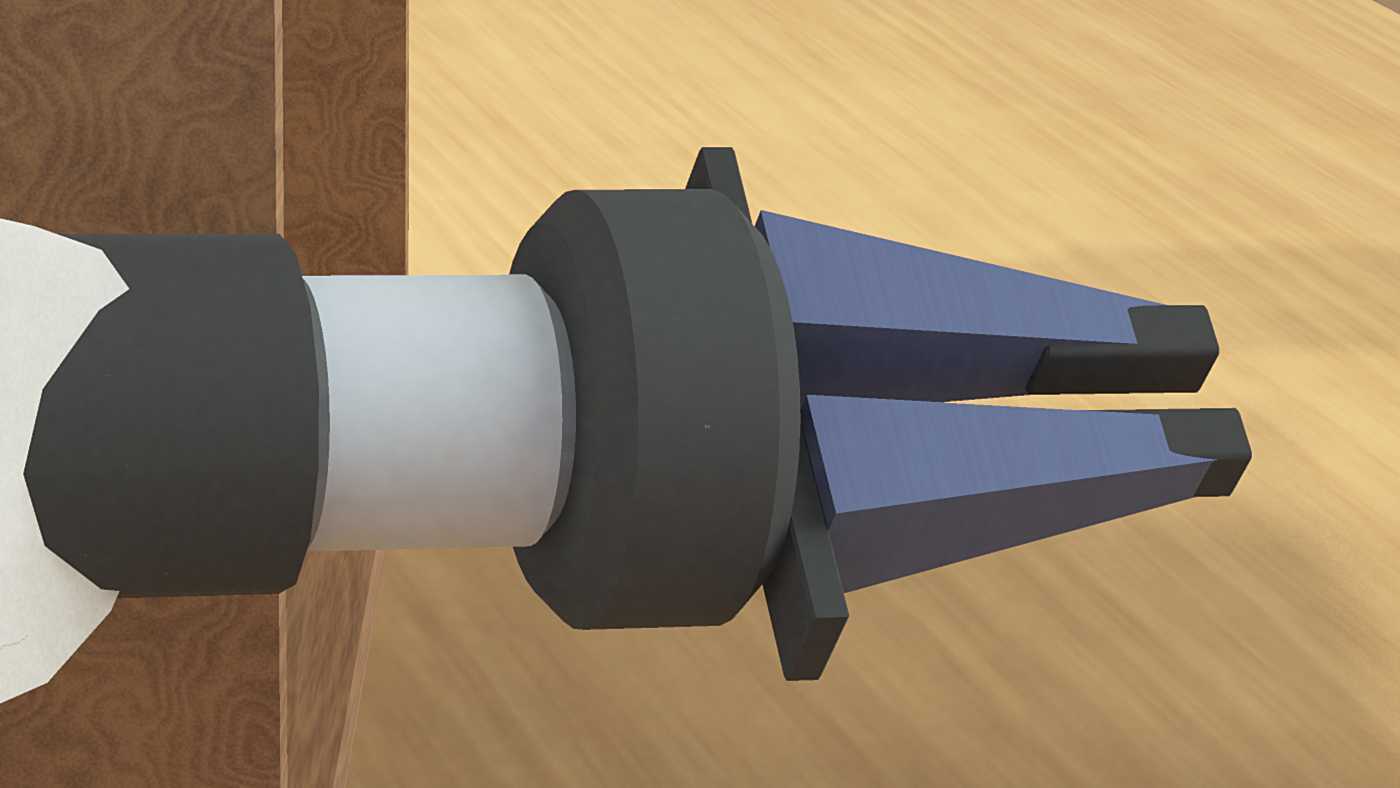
- How far apart, point to point, are the surface at <717, 437> and the surface at <69, 738>? In inches, please. Roughly is fine.
- ~6 inches
- Say which is nearer to the lens: the surface at <317, 571> or the surface at <69, 738>.
- The surface at <69, 738> is the nearer one.
- Under 100 inches from the camera, the surface at <878, 115>?
- yes
- does the surface at <717, 437> sit closer to the lens than the surface at <319, 554> does
- yes
- Please give distance of the surface at <317, 571> from the surface at <878, 115>. In inches, please. Roughly is fine.
- Around 20 inches, point to point.
- Range to the surface at <706, 521>? In inches, please. Roughly is fine.
- About 27 inches from the camera.
- Camera distance of the surface at <1151, 421>? In inches, please. Roughly is fine.
- Its depth is about 29 inches.
- Calculate the distance from the surface at <319, 554> to the surface at <706, 521>. In inches, please. Roughly is fine.
- Estimated: 15 inches.
